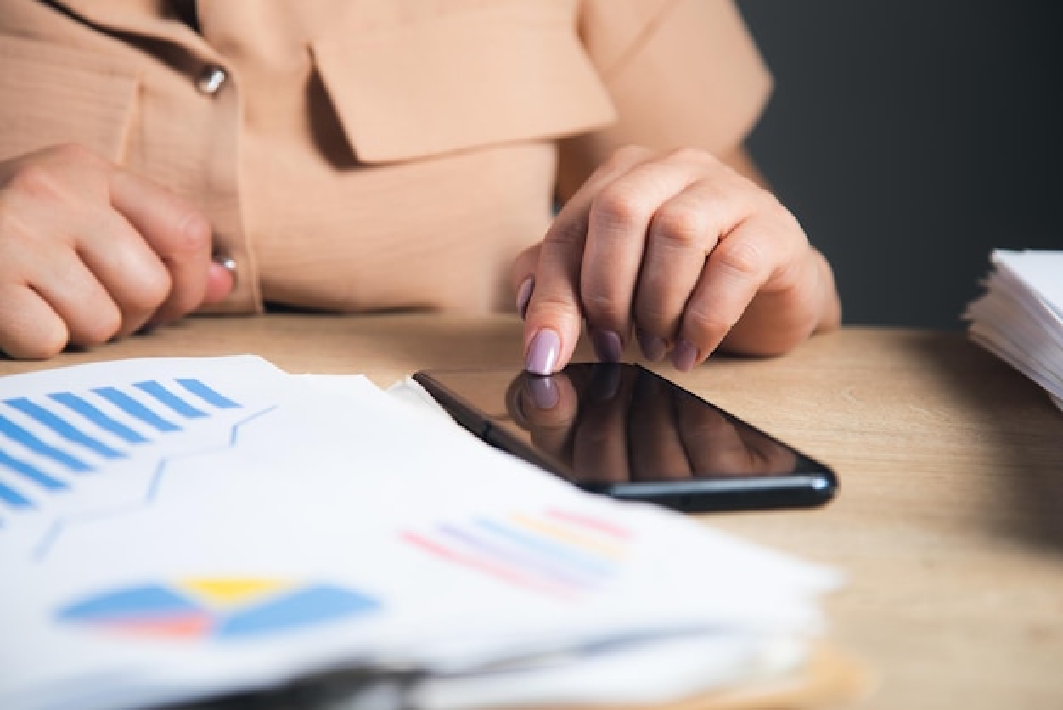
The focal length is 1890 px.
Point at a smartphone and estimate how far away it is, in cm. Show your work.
Location: (632, 435)
Edges: (415, 377), (836, 490)
Span in the image = √((836 - 415)² + (490 - 377)²) = 436 px
Real span ≈ 13.3 cm
Depth = focal length · real span / span in the image = 1890 · 13.3 / 436 = 57.7 cm
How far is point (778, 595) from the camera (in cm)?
44.4
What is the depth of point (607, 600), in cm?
43.7
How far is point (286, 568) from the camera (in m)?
0.455
